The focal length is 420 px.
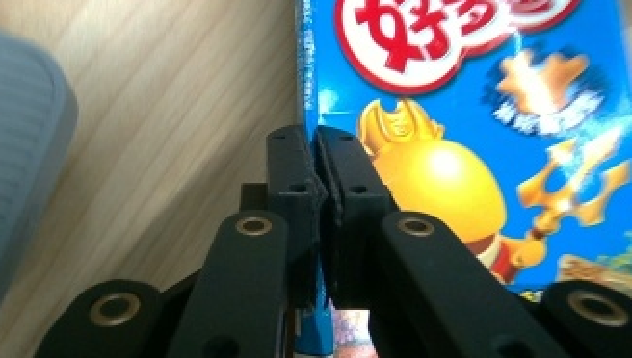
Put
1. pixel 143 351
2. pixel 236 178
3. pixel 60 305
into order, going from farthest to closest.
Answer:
pixel 236 178 → pixel 60 305 → pixel 143 351

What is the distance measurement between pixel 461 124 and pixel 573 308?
0.078 metres

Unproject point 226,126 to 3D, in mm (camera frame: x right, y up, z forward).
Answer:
(-27, 16, 123)

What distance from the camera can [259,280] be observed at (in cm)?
6.3

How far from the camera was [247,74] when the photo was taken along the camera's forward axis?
129mm

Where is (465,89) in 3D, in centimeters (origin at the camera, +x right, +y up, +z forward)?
(4.6, 2.8, 13.4)

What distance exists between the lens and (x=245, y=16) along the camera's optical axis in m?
0.133

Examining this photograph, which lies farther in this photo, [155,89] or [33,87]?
[155,89]

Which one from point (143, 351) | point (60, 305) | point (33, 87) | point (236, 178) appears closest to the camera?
point (143, 351)

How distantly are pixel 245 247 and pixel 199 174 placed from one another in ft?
0.175

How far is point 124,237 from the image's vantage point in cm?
10.7

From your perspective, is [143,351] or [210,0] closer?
[143,351]

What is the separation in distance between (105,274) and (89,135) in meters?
0.038

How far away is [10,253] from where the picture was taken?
7.4 centimetres

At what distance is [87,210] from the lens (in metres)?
0.105

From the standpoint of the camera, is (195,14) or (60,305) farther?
(195,14)

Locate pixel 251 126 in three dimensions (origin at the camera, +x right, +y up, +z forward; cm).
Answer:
(-2.0, 1.6, 12.6)

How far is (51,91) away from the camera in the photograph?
8.0cm

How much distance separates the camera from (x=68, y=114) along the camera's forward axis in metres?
0.083

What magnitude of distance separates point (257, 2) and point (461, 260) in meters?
0.106

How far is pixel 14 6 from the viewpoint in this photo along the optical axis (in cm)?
10.9

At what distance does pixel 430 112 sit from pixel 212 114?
66 mm
